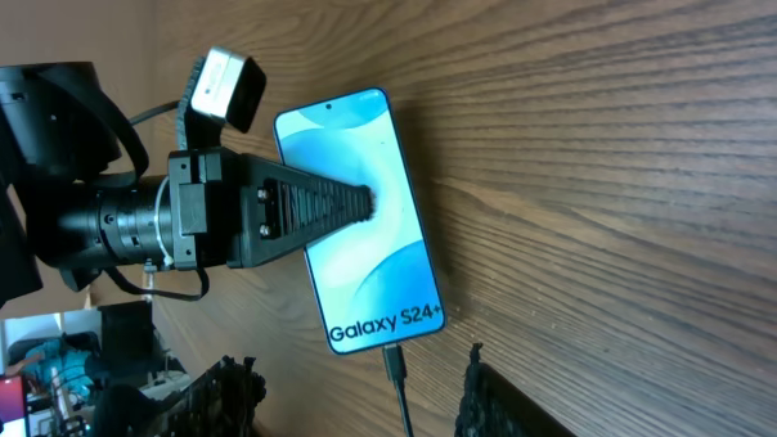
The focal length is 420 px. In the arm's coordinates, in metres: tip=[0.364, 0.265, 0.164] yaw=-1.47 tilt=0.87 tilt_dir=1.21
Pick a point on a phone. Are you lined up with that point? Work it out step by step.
Phone: pixel (337, 140)
Spot straight below the gripper: (609, 279)
Error right in the image ~ -0.138 m
Error up in the image ~ 0.077 m
Image right, in the arm's axes = (cos(yaw), sin(yaw)) = (cos(-1.47), sin(-1.47)) = (0.101, -0.995)
Image up, in the arm's axes = (-sin(yaw), cos(yaw)) = (0.995, 0.101)
Move = error right * image right + error up * image up = -0.138 * (0.101, -0.995) + 0.077 * (0.995, 0.101) = (0.063, 0.145) m
New position = tip + move = (0.364, 0.265) + (0.063, 0.145) = (0.427, 0.410) m
Distance to move = sqrt(0.063**2 + 0.145**2) = 0.158 m
Lined up (within 0.02 m)? 0.158 >= 0.02, so no
